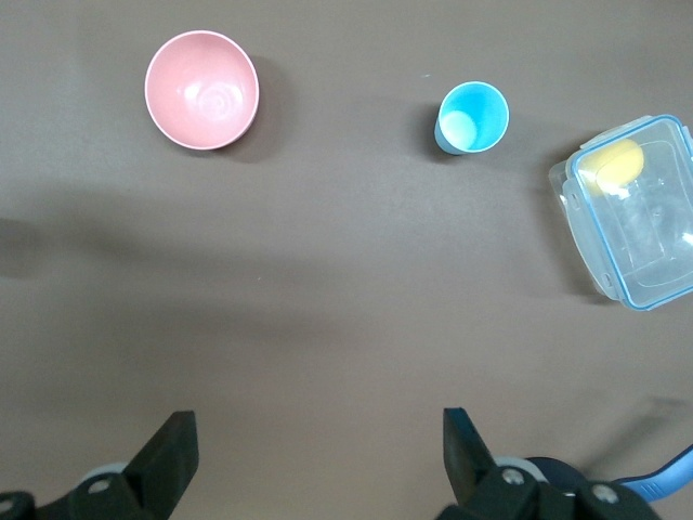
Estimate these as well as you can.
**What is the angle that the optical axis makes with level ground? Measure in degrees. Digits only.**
84

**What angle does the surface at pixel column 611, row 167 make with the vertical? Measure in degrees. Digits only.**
80

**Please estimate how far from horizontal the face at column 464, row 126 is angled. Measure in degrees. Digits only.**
2

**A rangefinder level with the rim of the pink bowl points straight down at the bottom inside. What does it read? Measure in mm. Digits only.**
41

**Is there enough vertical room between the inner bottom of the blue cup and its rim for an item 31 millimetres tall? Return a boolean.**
true

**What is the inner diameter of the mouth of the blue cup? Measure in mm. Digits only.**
70

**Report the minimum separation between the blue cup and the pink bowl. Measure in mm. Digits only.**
212

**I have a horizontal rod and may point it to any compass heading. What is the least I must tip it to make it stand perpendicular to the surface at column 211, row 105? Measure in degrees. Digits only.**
83

